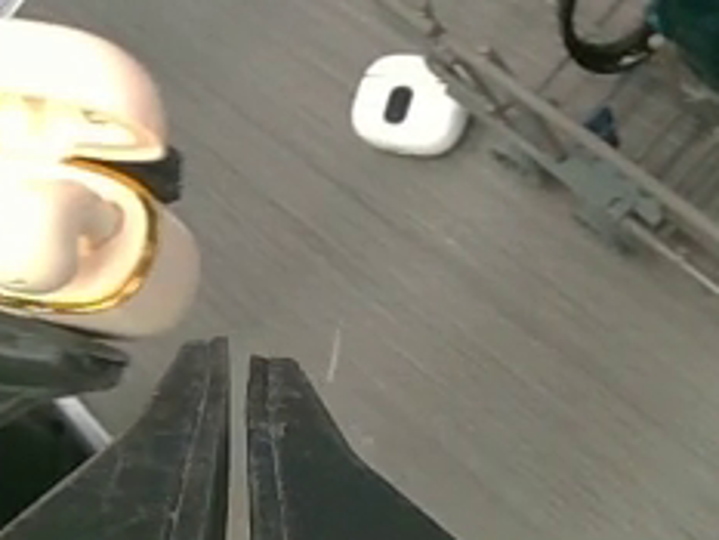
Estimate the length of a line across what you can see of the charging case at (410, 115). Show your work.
Actual size ≈ 5.2 cm
Edge pixels: (368, 73), (447, 152)
Size in the image = √((447 - 368)² + (152 - 73)²) = 112 px
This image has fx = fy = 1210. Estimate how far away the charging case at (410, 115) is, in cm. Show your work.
Depth = focal length · actual size / size in the image = 1210 · 5.2 / 112 = 56.2 cm
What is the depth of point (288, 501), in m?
0.093
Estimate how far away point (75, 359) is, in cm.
18.1
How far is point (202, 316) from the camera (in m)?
0.572
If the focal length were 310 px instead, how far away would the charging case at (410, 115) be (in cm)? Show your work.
Depth = focal length · actual size / size in the image = 310 · 5.2 / 112 = 14.4 cm
